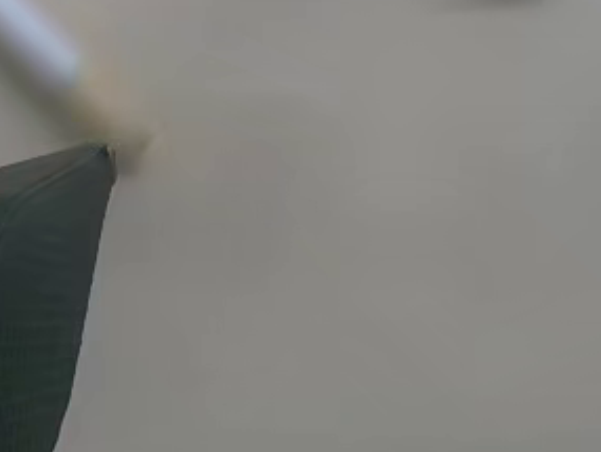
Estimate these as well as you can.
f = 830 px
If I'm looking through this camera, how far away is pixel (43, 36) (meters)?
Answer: 0.171 m
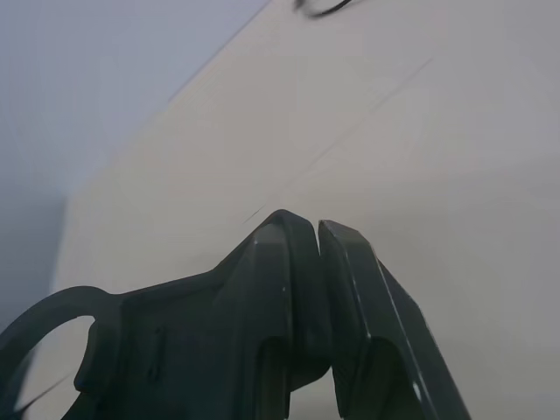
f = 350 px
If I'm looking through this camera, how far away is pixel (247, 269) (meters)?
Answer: 0.070 m
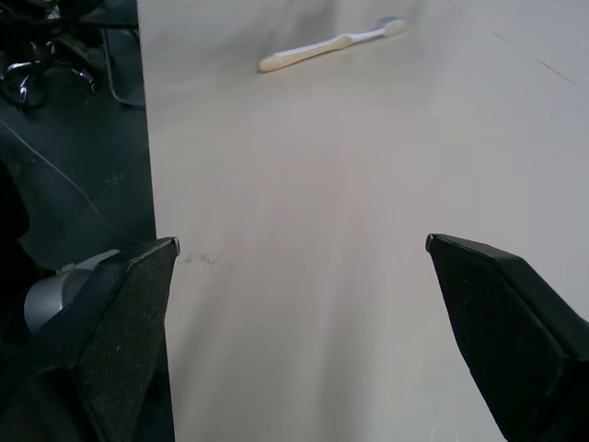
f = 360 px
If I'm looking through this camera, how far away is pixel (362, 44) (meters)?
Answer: 0.406 m
